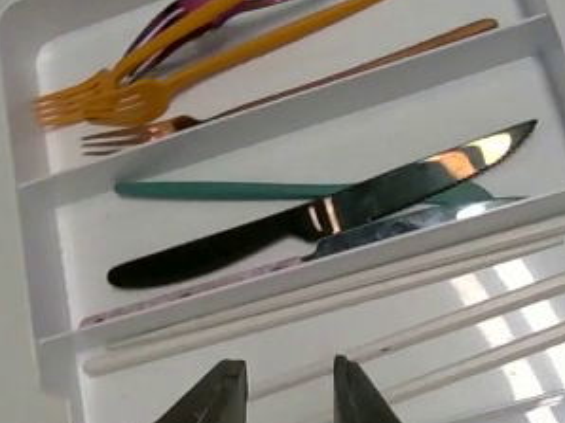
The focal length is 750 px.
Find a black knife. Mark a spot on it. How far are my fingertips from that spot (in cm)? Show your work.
Where the fingertips would meet: pixel (287, 378), depth: about 14.9 cm
Black knife: pixel (408, 184), depth: about 34.8 cm
Forward = object depth - fingertip depth = 34.8 - 14.9 = 19.9 cm
Right of the fingertips: about 4.8 cm
Down from the fingertips: about -6.8 cm
Total distance = sqrt(forward^2 + right^2 + down^2) = sqrt(19.9^2 + 4.8^2 + (-6.8)^2) = 21.6 cm
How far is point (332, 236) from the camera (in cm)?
35.2
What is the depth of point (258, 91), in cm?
38.1
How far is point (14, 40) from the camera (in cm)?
39.5
